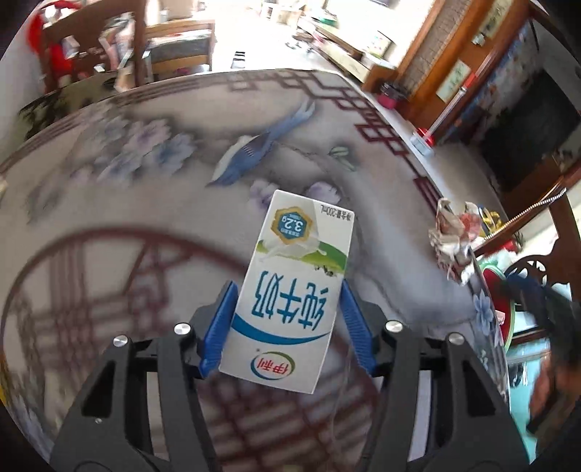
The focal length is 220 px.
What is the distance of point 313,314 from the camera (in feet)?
0.38

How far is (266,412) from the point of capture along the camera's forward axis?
11.8 centimetres

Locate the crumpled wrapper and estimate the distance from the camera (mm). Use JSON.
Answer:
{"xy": [454, 236], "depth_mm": 184}

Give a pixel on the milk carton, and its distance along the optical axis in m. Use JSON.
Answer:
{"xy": [291, 290], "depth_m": 0.119}

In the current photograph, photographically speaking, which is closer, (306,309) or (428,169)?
(306,309)

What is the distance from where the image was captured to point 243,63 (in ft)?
5.49

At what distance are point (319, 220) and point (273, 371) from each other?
0.10 m

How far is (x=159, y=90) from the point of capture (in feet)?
0.78

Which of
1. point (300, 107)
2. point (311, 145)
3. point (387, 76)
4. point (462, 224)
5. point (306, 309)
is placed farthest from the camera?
point (387, 76)

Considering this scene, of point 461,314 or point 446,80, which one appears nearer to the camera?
point 461,314

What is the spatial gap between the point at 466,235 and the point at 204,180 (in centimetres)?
26.8

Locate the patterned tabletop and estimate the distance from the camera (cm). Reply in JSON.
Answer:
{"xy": [109, 203], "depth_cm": 15.6}

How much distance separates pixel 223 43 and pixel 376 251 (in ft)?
9.92

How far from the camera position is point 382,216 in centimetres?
21.9

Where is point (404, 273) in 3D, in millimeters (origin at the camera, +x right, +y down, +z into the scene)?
(113, 45, 194)

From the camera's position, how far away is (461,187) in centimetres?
167.7

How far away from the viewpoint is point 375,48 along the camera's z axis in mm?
1867

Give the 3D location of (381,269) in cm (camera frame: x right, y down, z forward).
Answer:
(8.5, 3.8, 19.0)

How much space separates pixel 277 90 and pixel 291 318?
0.994ft

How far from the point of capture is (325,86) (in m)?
0.32
